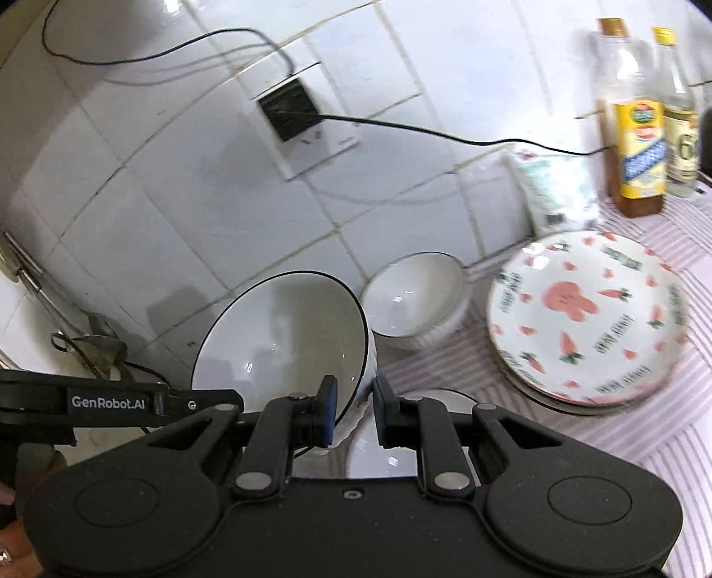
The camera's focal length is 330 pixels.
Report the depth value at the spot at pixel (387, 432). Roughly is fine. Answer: 91 millimetres
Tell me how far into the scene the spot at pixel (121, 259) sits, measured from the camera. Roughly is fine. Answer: 335 millimetres
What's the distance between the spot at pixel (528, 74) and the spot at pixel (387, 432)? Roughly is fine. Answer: 386 millimetres
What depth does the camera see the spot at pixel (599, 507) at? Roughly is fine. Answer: 38 millimetres
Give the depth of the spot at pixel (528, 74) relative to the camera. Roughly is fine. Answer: 279 millimetres
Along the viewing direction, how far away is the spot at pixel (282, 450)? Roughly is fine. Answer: 65 millimetres
